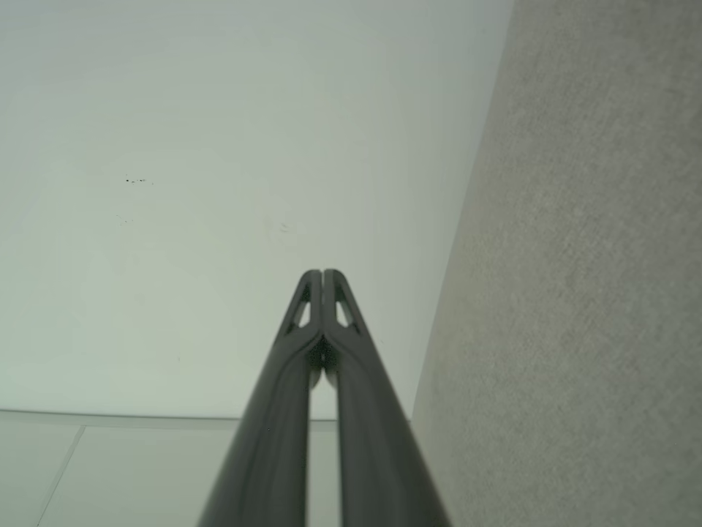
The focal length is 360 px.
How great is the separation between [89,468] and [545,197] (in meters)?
1.057

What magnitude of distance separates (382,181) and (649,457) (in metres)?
0.487

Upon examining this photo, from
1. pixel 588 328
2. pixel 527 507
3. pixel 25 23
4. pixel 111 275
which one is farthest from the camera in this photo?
pixel 111 275

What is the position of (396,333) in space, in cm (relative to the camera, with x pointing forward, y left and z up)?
(81.2, -10.1, -15.6)

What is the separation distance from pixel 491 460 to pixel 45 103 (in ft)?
2.476

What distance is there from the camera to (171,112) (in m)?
0.519

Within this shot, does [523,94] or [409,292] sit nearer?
[523,94]

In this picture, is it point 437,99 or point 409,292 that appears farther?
point 409,292

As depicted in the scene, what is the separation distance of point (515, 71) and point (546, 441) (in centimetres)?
26.5

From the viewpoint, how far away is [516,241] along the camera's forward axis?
27.6cm

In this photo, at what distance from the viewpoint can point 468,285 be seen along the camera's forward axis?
1.217 ft

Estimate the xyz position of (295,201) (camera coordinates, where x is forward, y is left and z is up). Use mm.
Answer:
(610, 97, 107)

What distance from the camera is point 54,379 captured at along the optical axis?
35.53 inches

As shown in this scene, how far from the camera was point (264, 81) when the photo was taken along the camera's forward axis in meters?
0.496

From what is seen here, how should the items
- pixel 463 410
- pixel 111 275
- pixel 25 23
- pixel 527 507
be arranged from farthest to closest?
pixel 111 275
pixel 25 23
pixel 463 410
pixel 527 507

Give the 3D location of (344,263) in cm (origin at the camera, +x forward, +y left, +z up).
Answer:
(68.5, 1.4, 0.1)

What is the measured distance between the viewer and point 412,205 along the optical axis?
616 millimetres

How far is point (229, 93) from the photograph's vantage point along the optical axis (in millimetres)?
505

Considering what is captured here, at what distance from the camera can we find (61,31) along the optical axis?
448mm

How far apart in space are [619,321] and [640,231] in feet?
0.146

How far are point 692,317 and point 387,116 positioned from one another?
1.504 ft

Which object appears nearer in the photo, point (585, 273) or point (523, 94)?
point (585, 273)

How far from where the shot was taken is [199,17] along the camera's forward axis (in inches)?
17.67
